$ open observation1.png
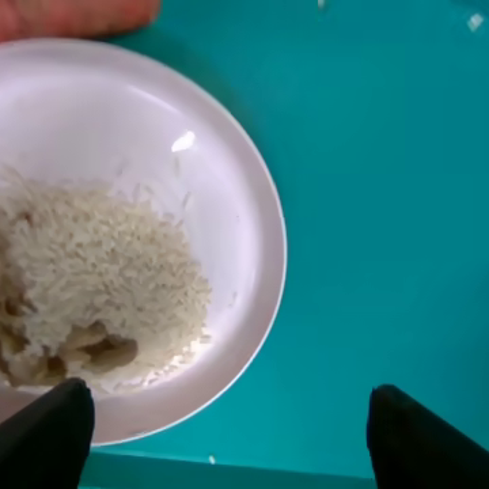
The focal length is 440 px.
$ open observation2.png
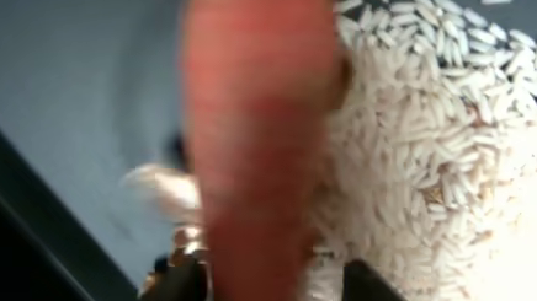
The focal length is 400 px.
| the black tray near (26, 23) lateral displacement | Left: 6.1 cm |
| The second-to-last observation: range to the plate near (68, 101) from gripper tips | 14.7 cm |
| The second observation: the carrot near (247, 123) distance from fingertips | 4.1 cm |
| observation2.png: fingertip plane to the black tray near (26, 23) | 3.0 cm |
